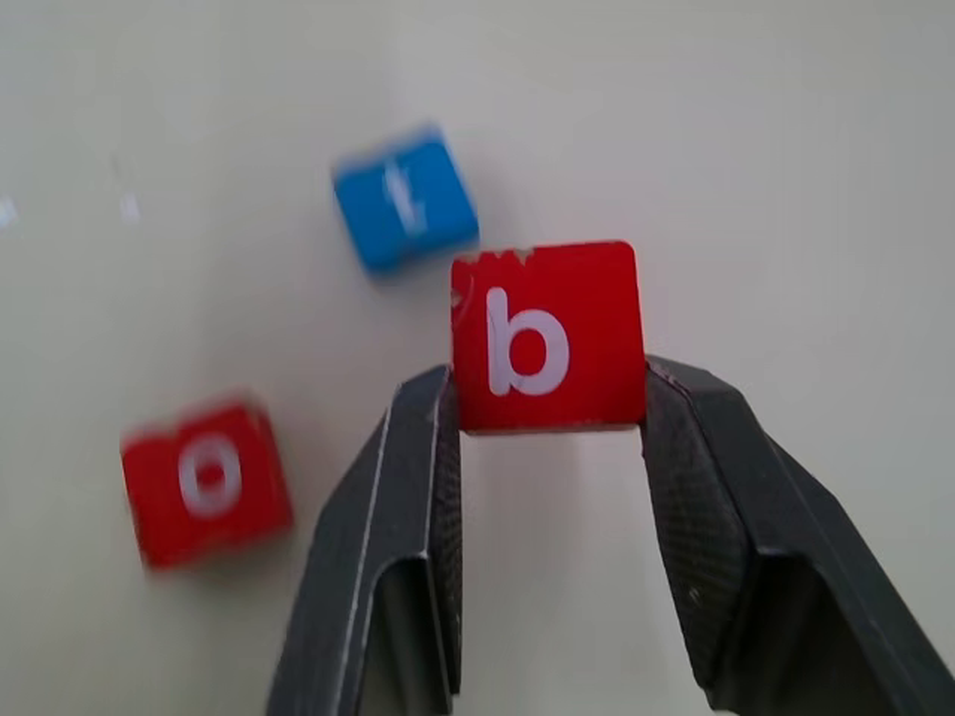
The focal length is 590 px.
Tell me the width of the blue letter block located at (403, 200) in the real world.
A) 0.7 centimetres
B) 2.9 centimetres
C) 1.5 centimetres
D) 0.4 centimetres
B

